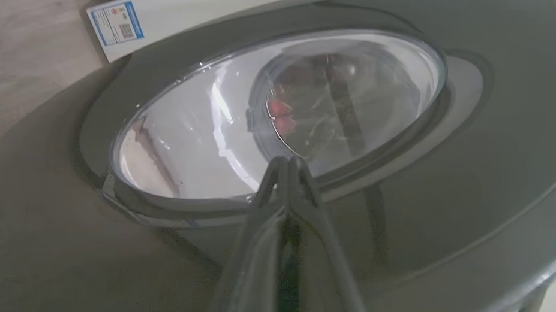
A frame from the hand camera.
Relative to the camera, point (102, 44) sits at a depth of 61.4 cm.
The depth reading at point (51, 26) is 56.2 cm.
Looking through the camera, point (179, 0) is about 50.8 cm away.
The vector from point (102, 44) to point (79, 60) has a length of 5.9 cm.
